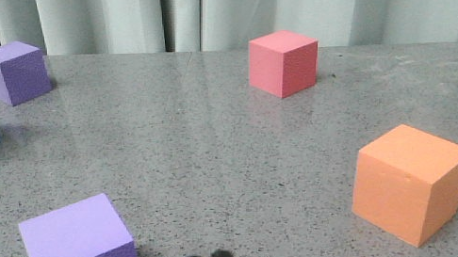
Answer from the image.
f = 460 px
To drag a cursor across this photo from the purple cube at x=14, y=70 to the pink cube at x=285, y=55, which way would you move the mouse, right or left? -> right
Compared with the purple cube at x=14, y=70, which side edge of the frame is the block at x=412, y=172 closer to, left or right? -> right
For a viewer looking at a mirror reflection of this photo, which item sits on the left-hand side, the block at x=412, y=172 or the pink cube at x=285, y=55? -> the block
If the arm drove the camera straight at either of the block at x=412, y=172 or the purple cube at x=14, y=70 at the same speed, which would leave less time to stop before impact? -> the block
